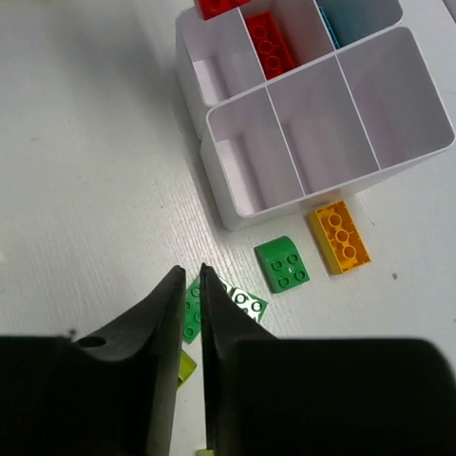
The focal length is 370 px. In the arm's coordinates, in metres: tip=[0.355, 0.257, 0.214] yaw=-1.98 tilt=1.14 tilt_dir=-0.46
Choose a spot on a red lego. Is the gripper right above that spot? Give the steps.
Red lego: at (276, 57)
Where the gripper would land: (174, 304)
Error right in the picture ~ 0.079 m
Error up in the picture ~ 0.209 m
Picture right, in the arm's axes = (cos(yaw), sin(yaw)) = (cos(-1.98), sin(-1.98)) = (-0.398, -0.917)
Picture up, in the arm's axes = (-sin(yaw), cos(yaw)) = (0.917, -0.398)
Move = error right * picture right + error up * picture up = 0.079 * (-0.398, -0.917) + 0.209 * (0.917, -0.398) = (0.160, -0.156) m
Target = tip + move = (0.355, 0.257) + (0.160, -0.156) = (0.515, 0.101) m
Length of the move = sqrt(0.160**2 + (-0.156)**2) = 0.223 m
Lined up (within 0.02 m)? 0.223 >= 0.02, so no
